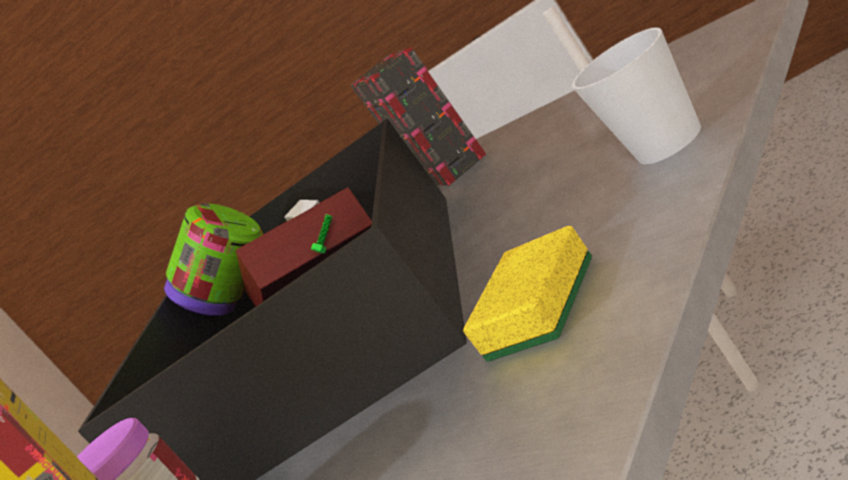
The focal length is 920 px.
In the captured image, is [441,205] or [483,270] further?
[441,205]

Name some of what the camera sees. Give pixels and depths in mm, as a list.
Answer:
- box (295, 245): 928 mm
- sponge (529, 295): 640 mm

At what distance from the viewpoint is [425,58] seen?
10.630 feet

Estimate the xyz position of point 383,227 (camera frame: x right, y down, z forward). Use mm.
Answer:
(-31, -10, 705)

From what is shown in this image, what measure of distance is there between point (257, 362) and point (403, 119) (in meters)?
0.468

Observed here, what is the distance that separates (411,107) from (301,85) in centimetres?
233.6

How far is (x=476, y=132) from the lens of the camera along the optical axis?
2139mm

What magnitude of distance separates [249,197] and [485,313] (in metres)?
3.061

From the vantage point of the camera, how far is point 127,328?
158.94 inches

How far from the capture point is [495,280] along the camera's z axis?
2.302 feet

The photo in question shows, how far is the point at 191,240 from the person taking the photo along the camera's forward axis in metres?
0.966

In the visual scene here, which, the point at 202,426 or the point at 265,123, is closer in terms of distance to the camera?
the point at 202,426

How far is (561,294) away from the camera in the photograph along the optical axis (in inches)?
25.75

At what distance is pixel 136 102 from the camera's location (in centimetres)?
352.3

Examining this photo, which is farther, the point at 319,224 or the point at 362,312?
the point at 319,224

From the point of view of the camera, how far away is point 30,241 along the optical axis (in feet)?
12.847

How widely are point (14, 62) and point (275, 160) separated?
107.9 centimetres

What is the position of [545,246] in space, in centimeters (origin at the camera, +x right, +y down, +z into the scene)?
(9.2, 0.5, 69.6)
